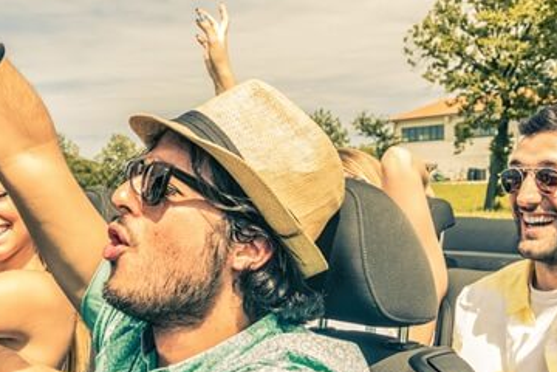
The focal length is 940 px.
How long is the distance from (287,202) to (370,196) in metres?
0.25

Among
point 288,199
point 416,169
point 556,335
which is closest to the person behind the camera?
point 288,199

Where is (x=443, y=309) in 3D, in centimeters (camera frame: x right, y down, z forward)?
(62, 47, 362)

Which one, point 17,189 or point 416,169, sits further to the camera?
point 416,169

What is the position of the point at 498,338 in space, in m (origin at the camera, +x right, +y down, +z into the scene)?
(0.65, 0.46, 2.85)

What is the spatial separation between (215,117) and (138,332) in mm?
504

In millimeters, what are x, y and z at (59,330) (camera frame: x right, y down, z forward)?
(-602, 398, 2528)

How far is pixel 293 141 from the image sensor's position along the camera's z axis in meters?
1.96

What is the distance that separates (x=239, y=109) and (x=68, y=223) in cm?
55

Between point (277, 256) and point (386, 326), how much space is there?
267mm

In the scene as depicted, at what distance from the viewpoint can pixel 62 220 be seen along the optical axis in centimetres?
222

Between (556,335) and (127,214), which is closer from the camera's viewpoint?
(127,214)

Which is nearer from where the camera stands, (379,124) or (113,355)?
(113,355)

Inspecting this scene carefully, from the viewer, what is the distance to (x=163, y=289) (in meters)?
1.86

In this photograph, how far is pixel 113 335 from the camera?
2076 mm

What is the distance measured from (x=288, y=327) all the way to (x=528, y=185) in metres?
1.20

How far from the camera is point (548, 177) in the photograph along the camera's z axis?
2832 millimetres

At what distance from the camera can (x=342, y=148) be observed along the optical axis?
3311mm

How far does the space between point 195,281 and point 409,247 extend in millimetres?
467

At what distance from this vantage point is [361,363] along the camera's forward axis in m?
1.75

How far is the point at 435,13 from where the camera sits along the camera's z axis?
34654 mm

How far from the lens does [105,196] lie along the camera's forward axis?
3.40 meters

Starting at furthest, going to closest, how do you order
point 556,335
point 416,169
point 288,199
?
point 416,169, point 556,335, point 288,199
